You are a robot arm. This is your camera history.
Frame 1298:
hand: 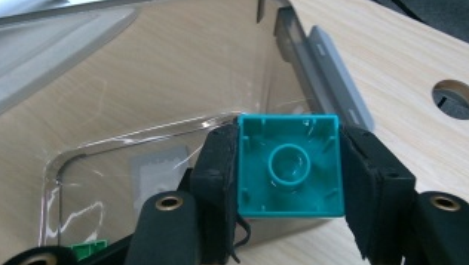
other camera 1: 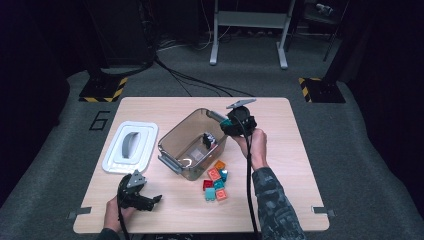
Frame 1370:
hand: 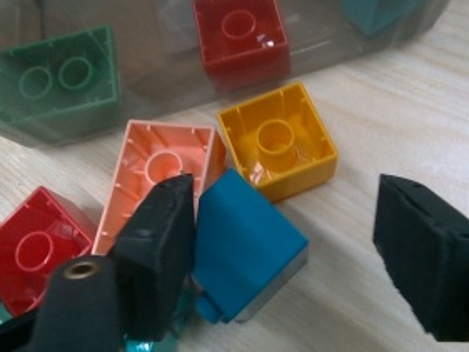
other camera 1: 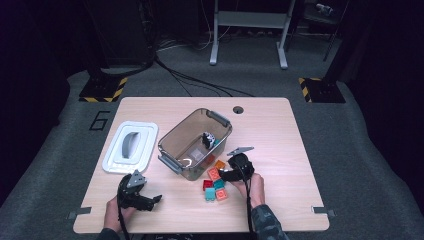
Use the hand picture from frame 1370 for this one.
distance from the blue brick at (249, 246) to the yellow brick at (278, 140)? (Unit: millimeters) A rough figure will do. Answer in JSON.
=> {"answer_mm": 43}
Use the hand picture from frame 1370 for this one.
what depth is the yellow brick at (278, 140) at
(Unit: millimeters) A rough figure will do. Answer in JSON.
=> {"answer_mm": 126}
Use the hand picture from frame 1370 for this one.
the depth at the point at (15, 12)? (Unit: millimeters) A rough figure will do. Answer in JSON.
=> {"answer_mm": 99}
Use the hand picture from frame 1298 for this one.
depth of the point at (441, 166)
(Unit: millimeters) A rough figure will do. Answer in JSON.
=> {"answer_mm": 277}
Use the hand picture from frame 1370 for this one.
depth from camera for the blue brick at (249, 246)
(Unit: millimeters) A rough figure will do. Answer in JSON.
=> {"answer_mm": 99}
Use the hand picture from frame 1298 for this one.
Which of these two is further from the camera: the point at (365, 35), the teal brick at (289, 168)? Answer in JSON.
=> {"answer": "point at (365, 35)"}
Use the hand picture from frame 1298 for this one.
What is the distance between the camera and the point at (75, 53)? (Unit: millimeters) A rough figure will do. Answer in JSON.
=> {"answer_mm": 228}
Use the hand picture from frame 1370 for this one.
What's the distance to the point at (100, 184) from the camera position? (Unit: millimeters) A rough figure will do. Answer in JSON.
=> {"answer_mm": 152}
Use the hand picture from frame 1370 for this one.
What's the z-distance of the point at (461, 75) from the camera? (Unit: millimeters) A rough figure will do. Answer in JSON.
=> {"answer_mm": 141}
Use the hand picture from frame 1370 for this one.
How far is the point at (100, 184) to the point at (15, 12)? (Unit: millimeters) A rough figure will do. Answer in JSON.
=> {"answer_mm": 70}
